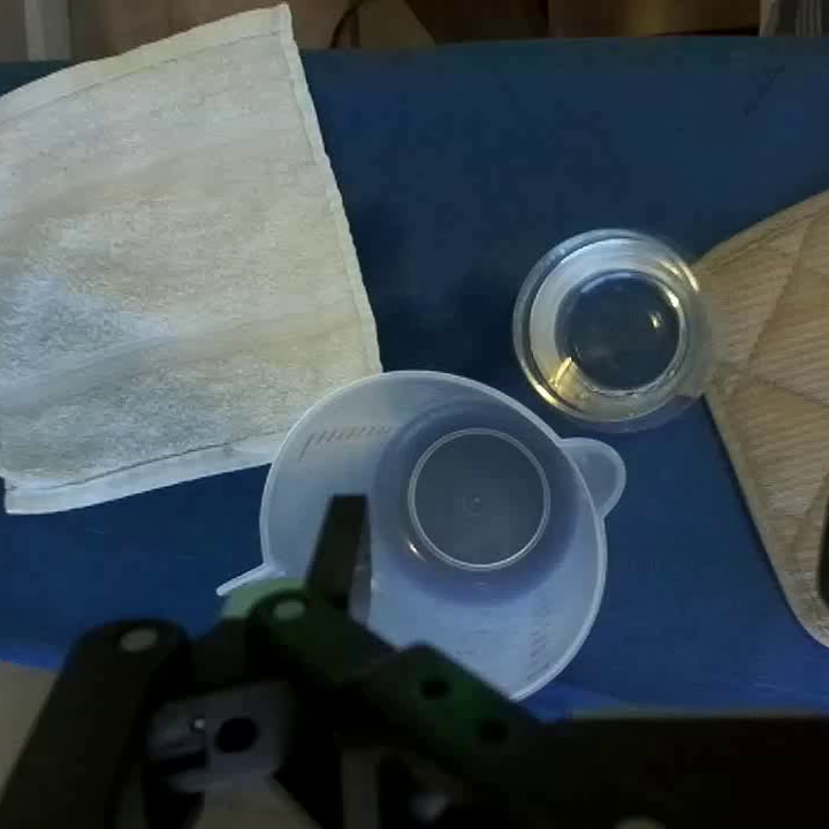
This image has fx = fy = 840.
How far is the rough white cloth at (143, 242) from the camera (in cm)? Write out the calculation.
Real size ≈ 22.9 cm
Endpoints: (95, 63), (205, 474)
Size in pixels = sqrt((205 - 95)^2 + (474 - 63)^2) = 425 px
Distance from the camera = focal length * real size / size in pixels = 840 * 22.9 / 425 = 45.3 cm
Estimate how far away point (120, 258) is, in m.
0.46
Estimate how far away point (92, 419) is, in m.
0.47
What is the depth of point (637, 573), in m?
0.43
